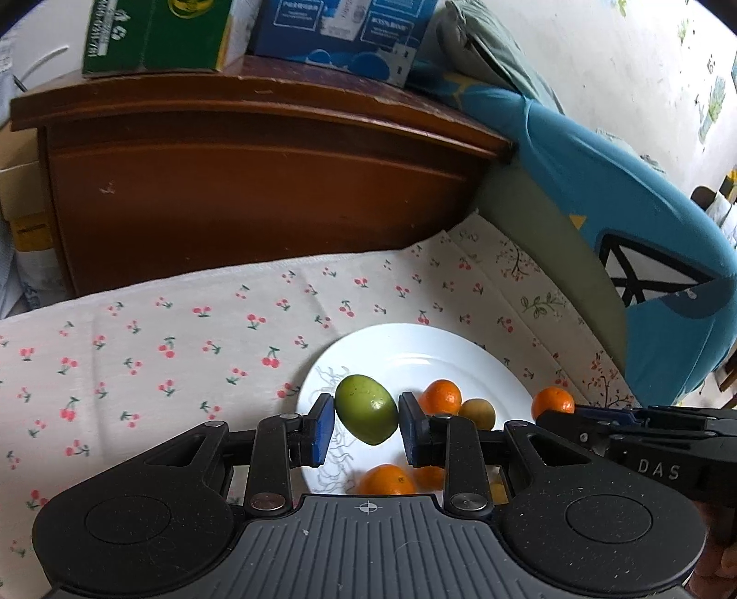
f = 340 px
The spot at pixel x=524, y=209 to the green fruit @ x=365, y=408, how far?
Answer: Approx. 29.7cm.
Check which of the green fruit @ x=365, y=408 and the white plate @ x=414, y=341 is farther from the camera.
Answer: The white plate.
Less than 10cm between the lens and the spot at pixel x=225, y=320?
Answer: No.
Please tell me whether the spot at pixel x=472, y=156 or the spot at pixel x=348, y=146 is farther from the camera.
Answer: The spot at pixel x=472, y=156.
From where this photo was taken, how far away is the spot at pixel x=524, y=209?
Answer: Approx. 33.1cm.
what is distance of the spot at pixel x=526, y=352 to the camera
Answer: Approx. 31.2cm.
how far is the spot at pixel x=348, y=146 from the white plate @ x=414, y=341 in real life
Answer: Approx. 18.1cm.
